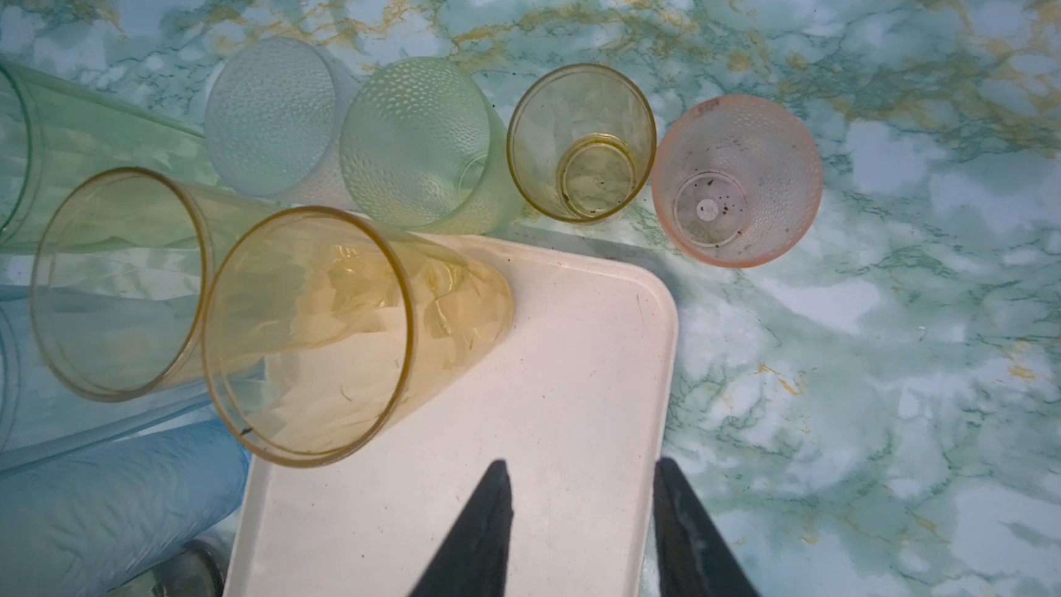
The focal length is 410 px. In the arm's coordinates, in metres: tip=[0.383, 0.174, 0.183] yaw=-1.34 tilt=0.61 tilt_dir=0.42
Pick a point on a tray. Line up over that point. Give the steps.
Tray: at (557, 406)
Where the gripper would land: (607, 371)
Error right in the image ≈ -0.032 m
Error up in the image ≈ -0.021 m
Image right, in the arm's axes = (cos(yaw), sin(yaw)) = (cos(-1.34), sin(-1.34)) = (0.229, -0.973)
Image up, in the arm's axes = (-sin(yaw), cos(yaw)) = (0.973, 0.229)
Move = error right × image right + error up × image up = -0.032 × (0.229, -0.973) + (-0.021) × (0.973, 0.229) = (-0.028, 0.026) m
Target = tip + move = (0.383, 0.174) + (-0.028, 0.026) = (0.355, 0.200) m
Distance to move = √((-0.028)² + 0.026²) = 0.038 m
Lined up to begin with (within 0.02 m)? 0.038 ≥ 0.02, so no
